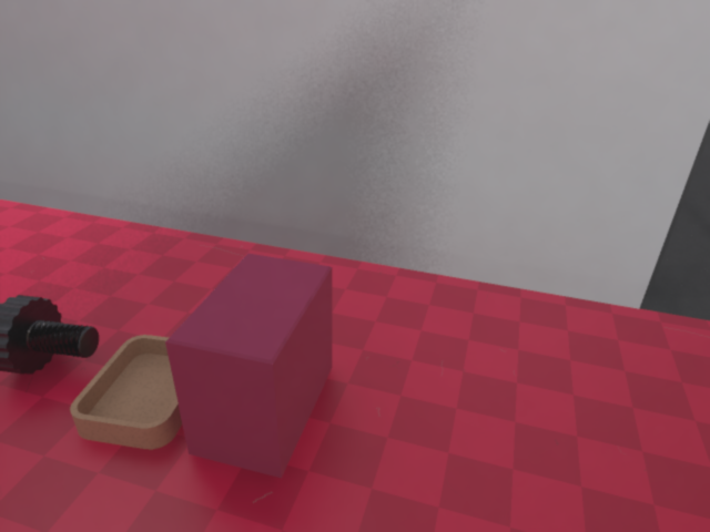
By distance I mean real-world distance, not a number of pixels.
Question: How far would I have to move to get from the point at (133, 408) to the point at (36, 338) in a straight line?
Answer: About 3 in.

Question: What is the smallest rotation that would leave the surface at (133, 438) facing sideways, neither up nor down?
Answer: About 0 degrees.

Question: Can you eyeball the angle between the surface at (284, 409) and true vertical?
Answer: About 0 degrees.

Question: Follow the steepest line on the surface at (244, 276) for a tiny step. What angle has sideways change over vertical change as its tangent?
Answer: About 90 degrees.

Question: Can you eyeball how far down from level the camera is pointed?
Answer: About 31 degrees.

